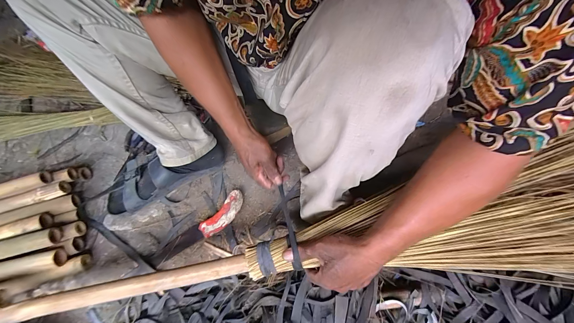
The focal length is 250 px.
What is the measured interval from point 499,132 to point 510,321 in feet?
1.389

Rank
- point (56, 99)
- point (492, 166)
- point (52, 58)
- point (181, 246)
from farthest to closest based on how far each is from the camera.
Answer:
point (52, 58)
point (56, 99)
point (181, 246)
point (492, 166)

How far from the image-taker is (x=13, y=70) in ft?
2.851

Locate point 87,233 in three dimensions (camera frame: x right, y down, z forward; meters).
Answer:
(-0.462, 0.166, 0.567)

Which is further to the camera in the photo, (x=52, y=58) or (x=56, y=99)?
(x=52, y=58)

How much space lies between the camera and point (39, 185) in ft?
1.813

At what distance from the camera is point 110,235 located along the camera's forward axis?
565 millimetres

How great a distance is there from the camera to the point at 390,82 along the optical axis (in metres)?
0.170

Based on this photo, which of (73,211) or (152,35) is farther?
(73,211)

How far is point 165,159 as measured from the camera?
54.8 cm

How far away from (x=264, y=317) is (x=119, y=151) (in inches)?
23.05

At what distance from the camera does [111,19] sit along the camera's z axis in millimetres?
380

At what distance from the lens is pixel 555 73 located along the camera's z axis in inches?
7.82

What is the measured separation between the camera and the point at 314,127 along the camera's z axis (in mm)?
248

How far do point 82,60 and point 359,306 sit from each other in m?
0.684

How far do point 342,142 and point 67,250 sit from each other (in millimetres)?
629

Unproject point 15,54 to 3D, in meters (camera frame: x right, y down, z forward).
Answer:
(-1.055, -0.415, 0.954)

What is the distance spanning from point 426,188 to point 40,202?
77.1cm

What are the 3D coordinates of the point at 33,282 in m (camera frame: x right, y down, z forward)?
(-0.504, 0.241, 0.488)

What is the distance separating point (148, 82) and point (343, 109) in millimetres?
422

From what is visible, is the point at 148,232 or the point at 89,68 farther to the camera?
the point at 148,232

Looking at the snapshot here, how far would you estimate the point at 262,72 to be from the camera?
45.5 centimetres

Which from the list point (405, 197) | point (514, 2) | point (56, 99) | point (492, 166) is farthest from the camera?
point (56, 99)
